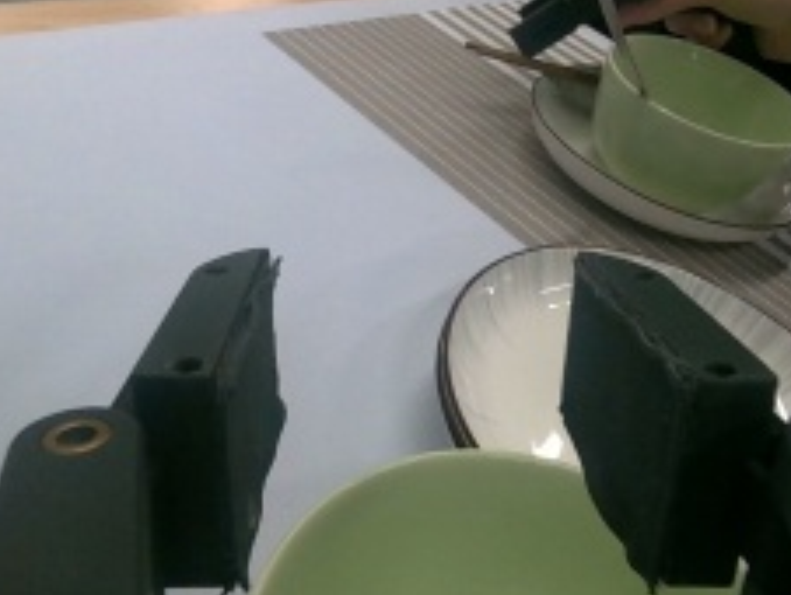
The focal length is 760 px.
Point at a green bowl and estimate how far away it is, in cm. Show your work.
Location: (701, 141)
Opposite edges: (599, 81), (787, 174)
Size in pixels = √((787 − 599)² + (174 − 81)²) = 210 px
Physical size ≈ 11.5 cm
Distance from the camera = focal length × physical size ÷ size in pixels = 760 × 11.5 ÷ 210 = 41.6 cm
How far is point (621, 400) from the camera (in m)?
0.09
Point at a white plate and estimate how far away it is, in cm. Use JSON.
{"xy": [775, 208], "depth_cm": 44.0}
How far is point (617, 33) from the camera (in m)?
0.42
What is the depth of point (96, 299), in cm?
30.6
